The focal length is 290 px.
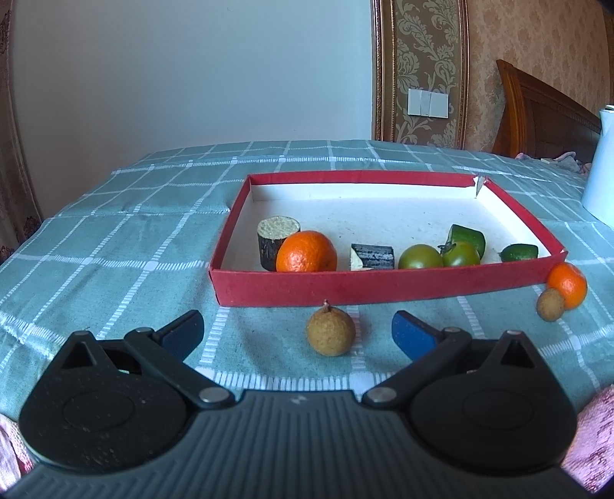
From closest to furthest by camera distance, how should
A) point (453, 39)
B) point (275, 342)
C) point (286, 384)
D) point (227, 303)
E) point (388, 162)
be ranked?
point (286, 384) < point (275, 342) < point (227, 303) < point (388, 162) < point (453, 39)

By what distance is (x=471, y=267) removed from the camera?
17.1cm

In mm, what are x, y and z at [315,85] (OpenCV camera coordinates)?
(50, -464, 750)

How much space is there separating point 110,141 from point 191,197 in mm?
615

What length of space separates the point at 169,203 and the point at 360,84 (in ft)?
2.26

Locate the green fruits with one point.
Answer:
(446, 257)

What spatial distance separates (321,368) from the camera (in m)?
0.15

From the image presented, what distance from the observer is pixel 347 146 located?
57.5cm

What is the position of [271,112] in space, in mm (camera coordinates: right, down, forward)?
(-80, -384, 777)

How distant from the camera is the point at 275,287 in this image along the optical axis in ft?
0.58

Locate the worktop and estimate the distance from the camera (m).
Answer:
[115, 246], 0.266 m

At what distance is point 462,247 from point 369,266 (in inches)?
3.11

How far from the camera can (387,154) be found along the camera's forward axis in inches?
20.64

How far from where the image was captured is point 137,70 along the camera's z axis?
24.81 inches

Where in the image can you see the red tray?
[346, 289]

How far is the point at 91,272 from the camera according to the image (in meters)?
0.22

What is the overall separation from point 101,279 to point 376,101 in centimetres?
80.7

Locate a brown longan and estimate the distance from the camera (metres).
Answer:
(330, 333), 0.145 metres

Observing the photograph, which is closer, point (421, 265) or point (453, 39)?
point (421, 265)

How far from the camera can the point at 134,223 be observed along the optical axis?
0.30 meters

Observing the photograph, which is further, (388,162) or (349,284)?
(388,162)
